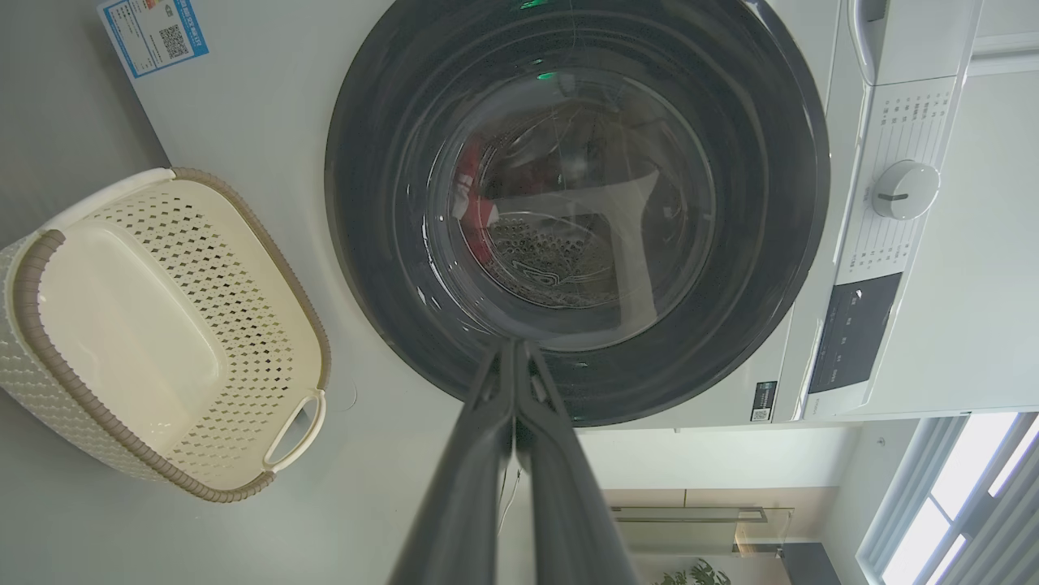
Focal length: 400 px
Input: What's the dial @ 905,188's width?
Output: 5.0 cm
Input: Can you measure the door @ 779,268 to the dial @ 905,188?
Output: 12.2 cm
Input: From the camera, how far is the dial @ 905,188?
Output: 31.4 cm
